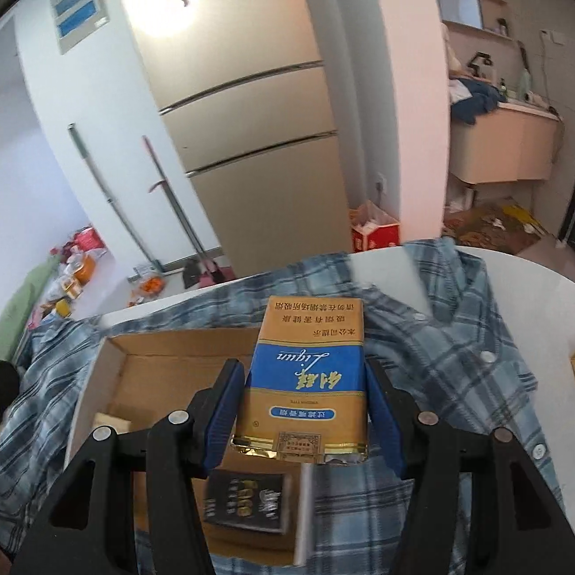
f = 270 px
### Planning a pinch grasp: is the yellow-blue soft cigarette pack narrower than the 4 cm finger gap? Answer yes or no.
No

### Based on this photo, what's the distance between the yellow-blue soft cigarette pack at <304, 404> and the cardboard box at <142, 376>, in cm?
24.1

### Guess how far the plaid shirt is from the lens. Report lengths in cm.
17.3

